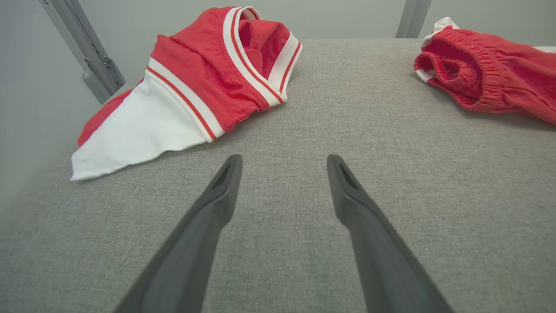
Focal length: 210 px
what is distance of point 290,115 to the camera 8.5 inches or so.
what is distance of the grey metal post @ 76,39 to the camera 22.9 inches or so.
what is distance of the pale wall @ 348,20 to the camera 24.8 inches or so.
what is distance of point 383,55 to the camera 11.9 inches or so.
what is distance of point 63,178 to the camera 7.5 inches or so.
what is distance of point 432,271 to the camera 4.9 inches or so.
